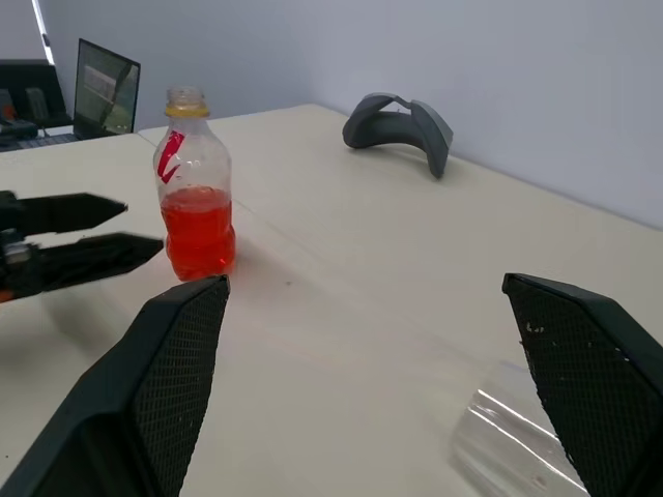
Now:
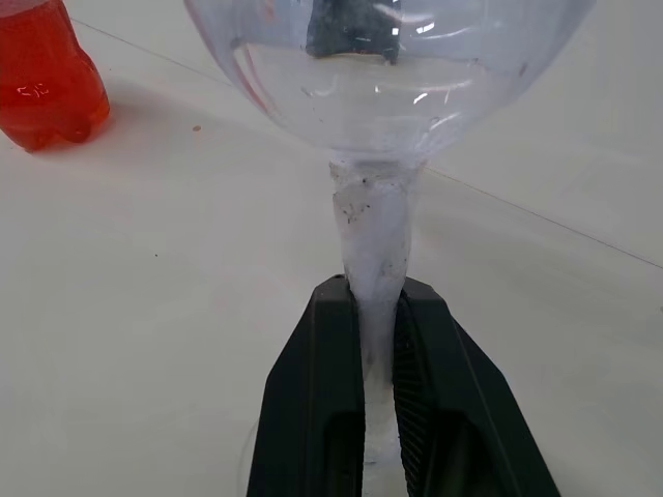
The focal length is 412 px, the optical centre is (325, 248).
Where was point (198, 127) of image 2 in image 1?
[289, 282]
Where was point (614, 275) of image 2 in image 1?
hidden
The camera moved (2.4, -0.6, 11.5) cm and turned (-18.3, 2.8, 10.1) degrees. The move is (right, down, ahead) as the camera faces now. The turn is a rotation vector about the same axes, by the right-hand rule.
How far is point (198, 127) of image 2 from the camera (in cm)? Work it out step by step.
Same point in image 1: (289, 282)
Lens distortion: small
Corrected for the turn = (289, 282) rotated by (18.3, -2.8, -10.1) degrees = (262, 157)
Shift in x = 262 - 198 = 64 px
Pixels from centre = 262 - 325 = -63 px
Depth = (focal length × move right - pixels from centre × move ahead) / shift = (412 × 2.4 - (-63) × 11.5) / 64 = (988.8 - (-724.5)) / 64 = 1713.3 / 64 = 26.8 cm
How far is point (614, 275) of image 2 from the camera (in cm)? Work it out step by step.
Same point in image 1: hidden, so can't triangulate
Depth by eye ≈ 17.7 cm
